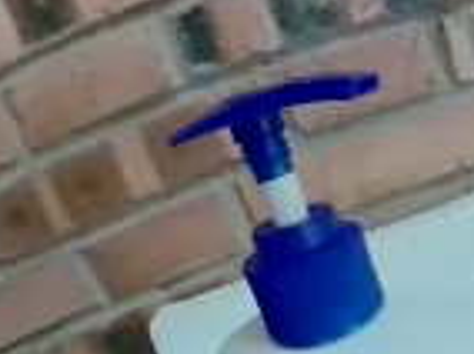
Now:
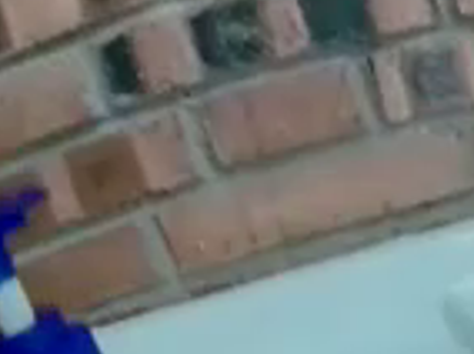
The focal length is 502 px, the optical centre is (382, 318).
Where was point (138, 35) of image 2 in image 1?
[214, 4]
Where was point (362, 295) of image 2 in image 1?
[444, 250]
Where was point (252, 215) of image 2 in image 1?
[332, 177]
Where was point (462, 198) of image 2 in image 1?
out of view
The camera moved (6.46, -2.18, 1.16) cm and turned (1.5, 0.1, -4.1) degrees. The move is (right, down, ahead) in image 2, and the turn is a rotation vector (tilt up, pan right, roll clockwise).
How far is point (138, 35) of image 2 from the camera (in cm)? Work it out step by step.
In image 1: (214, 4)
Lens distortion: too large to triangulate
Estimated depth: about 29.0 cm
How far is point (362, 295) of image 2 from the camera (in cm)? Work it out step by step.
In image 1: (444, 250)
Lens distortion: small
Corrected for the turn = (444, 250) rotated by (-1.5, -0.1, 4.1) degrees = (447, 268)
Parallax in x = 447 - 362 = 85 px
Pixels from centre = 447 - 382 = 65 px
Depth = (focal length * move right - pixels from centre * move ahead) / parallax = (502 * 6.46 - 65 * 1.16) / 85 = (3242.92 - 75.4) / 85 = 3167.52 / 85 = 37.3 cm
